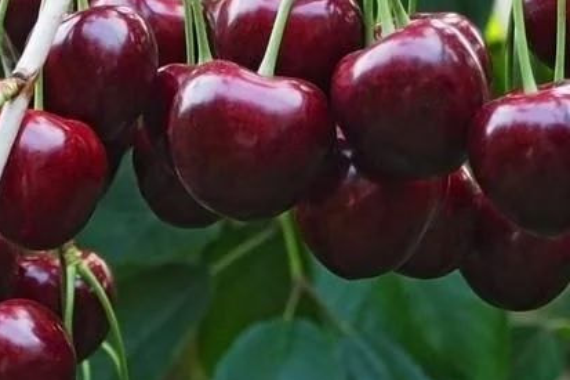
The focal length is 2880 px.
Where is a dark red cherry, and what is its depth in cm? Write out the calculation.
Pixel: (247, 140)
Edge pixels: (170, 120), (323, 158)
Size in pixels = √((323 - 170)² + (158 - 120)²) = 158 px
Physical size ≈ 2.6 cm
Depth = focal length · physical size / size in pixels = 2880 · 2.6 / 158 = 47.4 cm
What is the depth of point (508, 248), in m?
0.508
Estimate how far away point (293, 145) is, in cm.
47.3
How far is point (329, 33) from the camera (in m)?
0.490
